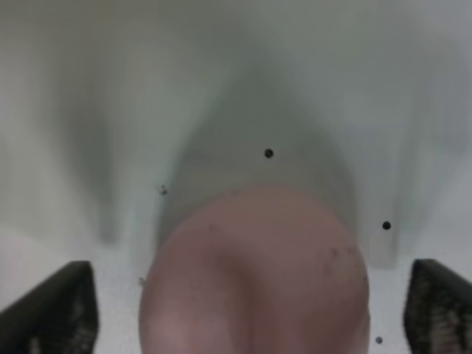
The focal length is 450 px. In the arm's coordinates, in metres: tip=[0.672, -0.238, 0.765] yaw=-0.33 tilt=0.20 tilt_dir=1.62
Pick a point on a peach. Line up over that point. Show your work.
Peach: at (254, 273)
Where the gripper would land: (246, 289)
Error right in the image: about 0.002 m
Error up in the image: about 0.008 m
Image right, in the arm's axes = (cos(yaw), sin(yaw)) = (cos(-0.33), sin(-0.33)) = (0.946, -0.324)
Image up, in the arm's axes = (-sin(yaw), cos(yaw)) = (0.324, 0.946)
Move = error right * image right + error up * image up = 0.002 * (0.946, -0.324) + 0.008 * (0.324, 0.946) = (0.004, 0.007) m
Target = tip + move = (0.672, -0.238) + (0.004, 0.007) = (0.676, -0.231) m
Length of the move = sqrt(0.004^2 + 0.007^2) = 0.008 m
Already lined up (within 0.02 m)? 0.008 < 0.02, so yes
